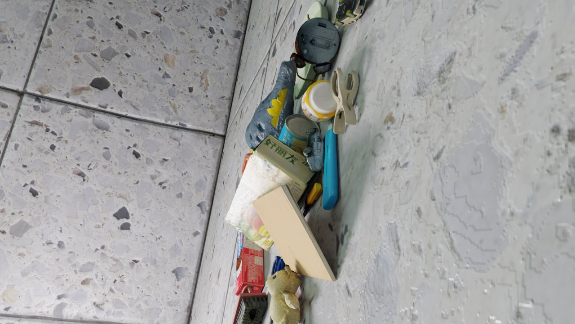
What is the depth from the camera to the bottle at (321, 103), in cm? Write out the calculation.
Edges: (320, 80), (320, 122)
Actual size across the line of sight: about 7.2 cm
Size in the image = 122 - 80 = 42 px
Focal length: about 410 px
Depth = focal length * actual size / size in the image = 410 * 7.2 / 42 = 70.3 cm
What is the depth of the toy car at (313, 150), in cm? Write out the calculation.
Edges: (315, 128), (313, 172)
Actual size across the line of sight: about 7.5 cm
Size in the image = sqrt((315 - 313)^2 + (172 - 128)^2) = 44 px
Depth = focal length * actual size / size in the image = 410 * 7.5 / 44 = 69.9 cm
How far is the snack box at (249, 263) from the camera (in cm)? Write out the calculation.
Edges: (240, 232), (237, 295)
Actual size across the line of sight: about 15.6 cm
Size in the image = sqrt((240 - 237)^2 + (295 - 232)^2) = 63 px
Depth = focal length * actual size / size in the image = 410 * 15.6 / 63 = 101.5 cm
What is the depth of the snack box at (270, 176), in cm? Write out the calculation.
Edges: (292, 149), (240, 232)
Actual size across the line of sight: about 18.8 cm
Size in the image = sqrt((292 - 240)^2 + (232 - 149)^2) = 98 px
Depth = focal length * actual size / size in the image = 410 * 18.8 / 98 = 78.7 cm
